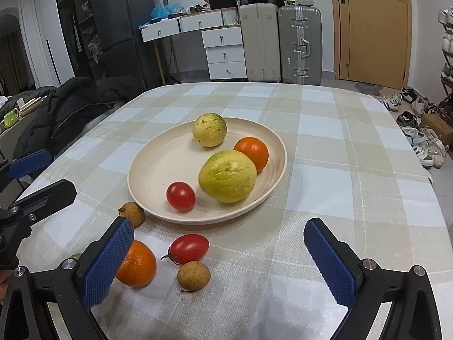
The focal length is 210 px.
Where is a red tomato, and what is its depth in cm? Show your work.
Location: (180, 193)
Opposite edges: (170, 185), (192, 207)
Apparent size = sqrt((192 - 170)**2 + (207 - 185)**2) = 31 px
True size ~ 3.2 cm
Depth = focal length * true size / apparent size = 210 * 3.2 / 31 = 21.7 cm
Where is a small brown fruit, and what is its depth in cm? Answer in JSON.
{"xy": [193, 275], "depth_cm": 14.2}
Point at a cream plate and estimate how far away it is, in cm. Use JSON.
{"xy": [172, 156], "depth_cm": 30.8}
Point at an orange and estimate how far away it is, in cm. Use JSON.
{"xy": [137, 271], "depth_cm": 14.1}
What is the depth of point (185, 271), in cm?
14.4
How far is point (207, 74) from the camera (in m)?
2.329
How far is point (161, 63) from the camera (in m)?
2.335
